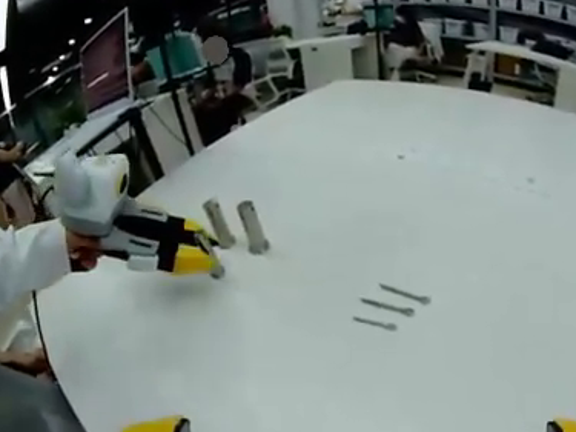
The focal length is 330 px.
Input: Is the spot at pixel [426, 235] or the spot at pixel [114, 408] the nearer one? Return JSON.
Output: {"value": "spot at pixel [114, 408]"}
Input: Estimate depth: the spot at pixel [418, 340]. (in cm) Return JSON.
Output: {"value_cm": 24.4}
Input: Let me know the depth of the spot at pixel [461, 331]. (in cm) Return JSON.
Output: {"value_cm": 23.9}
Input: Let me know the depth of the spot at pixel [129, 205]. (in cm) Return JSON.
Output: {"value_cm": 34.8}
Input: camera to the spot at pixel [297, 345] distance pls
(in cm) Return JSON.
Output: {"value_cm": 27.3}
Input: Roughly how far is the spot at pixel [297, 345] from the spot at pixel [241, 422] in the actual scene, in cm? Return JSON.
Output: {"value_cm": 8.5}
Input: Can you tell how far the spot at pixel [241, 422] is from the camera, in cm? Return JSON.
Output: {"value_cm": 22.3}
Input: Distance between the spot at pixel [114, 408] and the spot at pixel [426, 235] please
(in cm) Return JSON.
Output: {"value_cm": 39.3}
